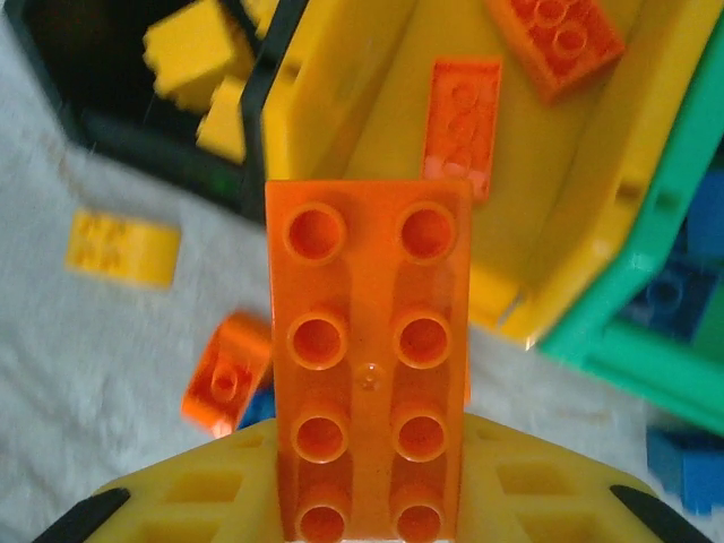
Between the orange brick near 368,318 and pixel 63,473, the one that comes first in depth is the orange brick near 368,318.
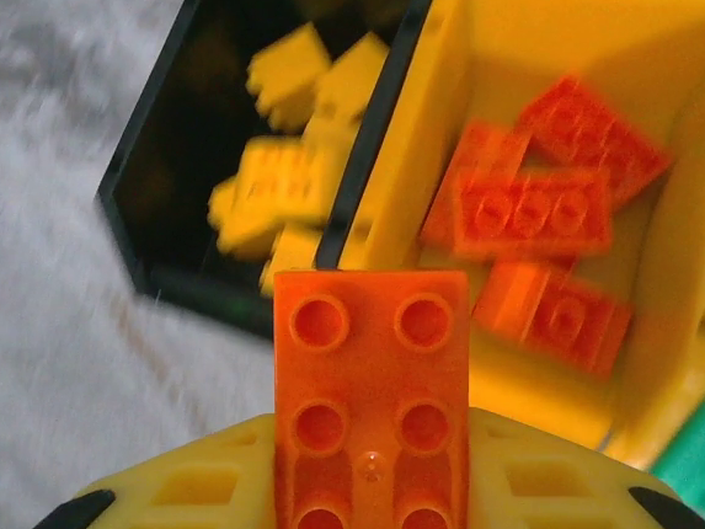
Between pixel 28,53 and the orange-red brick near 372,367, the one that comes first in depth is the orange-red brick near 372,367.
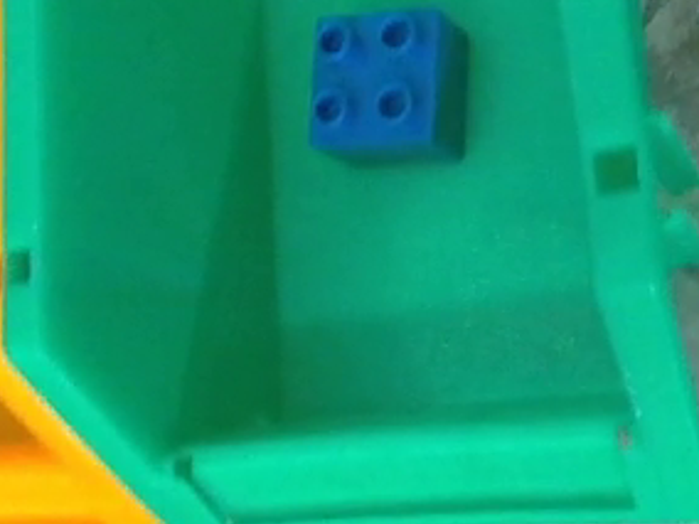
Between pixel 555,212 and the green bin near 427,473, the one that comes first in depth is the green bin near 427,473.
